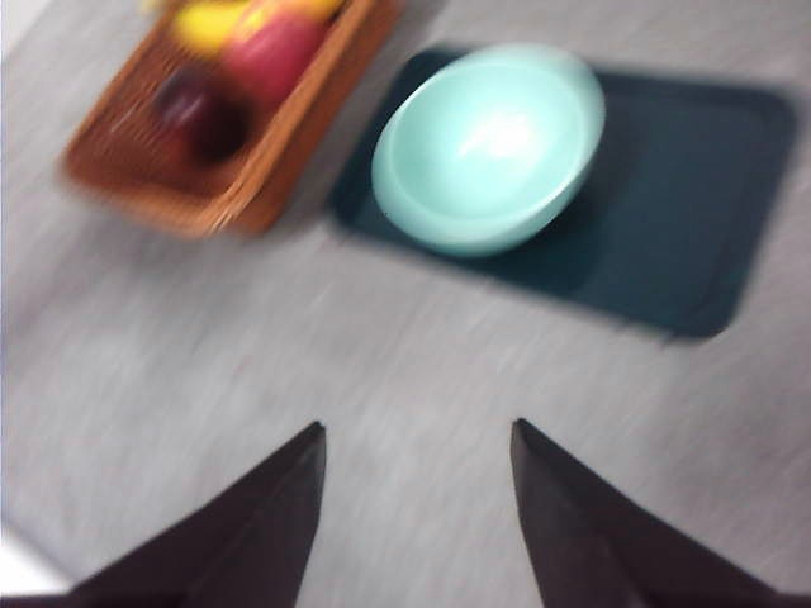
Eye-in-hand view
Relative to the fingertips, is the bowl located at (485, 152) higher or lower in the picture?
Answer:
The bowl located at (485, 152) is higher in the picture.
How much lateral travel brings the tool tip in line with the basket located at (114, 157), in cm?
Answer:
Should be 24.0 cm left.
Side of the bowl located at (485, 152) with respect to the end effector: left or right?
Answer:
Right for the bowl located at (485, 152).
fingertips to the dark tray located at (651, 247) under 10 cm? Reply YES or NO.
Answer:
NO
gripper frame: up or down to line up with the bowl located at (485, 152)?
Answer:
The gripper should go up.
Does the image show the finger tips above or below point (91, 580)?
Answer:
In the image, the finger tips are above point (91, 580).
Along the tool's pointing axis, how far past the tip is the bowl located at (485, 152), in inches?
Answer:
11.0 in more.
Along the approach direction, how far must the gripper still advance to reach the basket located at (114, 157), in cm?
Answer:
About 36.6 cm along the axis.
